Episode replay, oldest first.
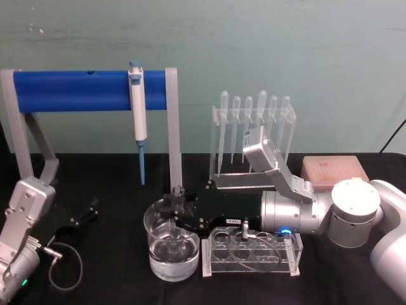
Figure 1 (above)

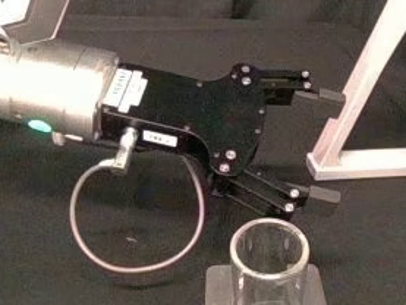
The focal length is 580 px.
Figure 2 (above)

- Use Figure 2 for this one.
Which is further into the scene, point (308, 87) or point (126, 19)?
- point (126, 19)
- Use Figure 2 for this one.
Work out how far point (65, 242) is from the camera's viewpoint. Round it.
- approximately 42 cm
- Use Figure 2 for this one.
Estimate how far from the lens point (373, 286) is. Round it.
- approximately 42 cm
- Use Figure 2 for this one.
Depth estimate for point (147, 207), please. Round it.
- approximately 45 cm
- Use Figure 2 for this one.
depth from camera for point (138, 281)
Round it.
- approximately 40 cm
